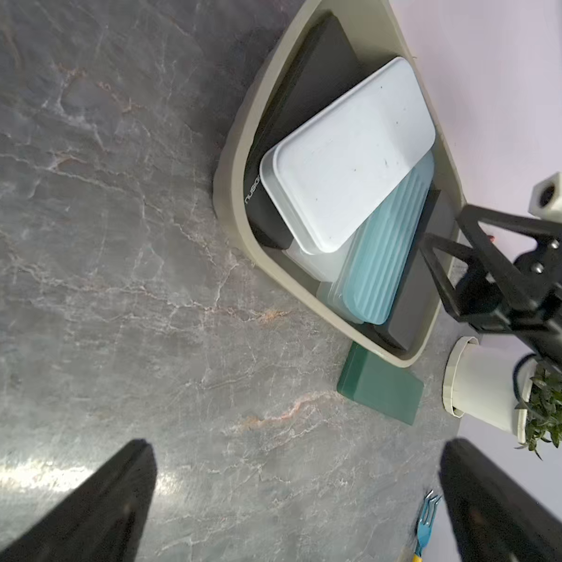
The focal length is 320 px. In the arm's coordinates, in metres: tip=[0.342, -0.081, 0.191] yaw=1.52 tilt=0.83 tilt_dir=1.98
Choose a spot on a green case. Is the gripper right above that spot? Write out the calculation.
Green case: pixel (380, 385)
Where the gripper would land: (115, 328)
Error right in the picture ≈ 0.300 m
Error up in the picture ≈ -0.127 m
Picture right, in the arm's axes = (cos(yaw), sin(yaw)) = (cos(1.52), sin(1.52)) = (0.051, 0.999)
Picture up, in the arm's axes = (-sin(yaw), cos(yaw)) = (-0.999, 0.051)
Move = error right · picture right + error up · picture up = 0.300 · (0.051, 0.999) + (-0.127) · (-0.999, 0.051) = (0.142, 0.293) m
New position = tip + move = (0.342, -0.081) + (0.142, 0.293) = (0.484, 0.212) m
Length of the move = √(0.142² + 0.293²) = 0.326 m
Lined up (within 0.02 m)? 0.326 ≥ 0.02, so no
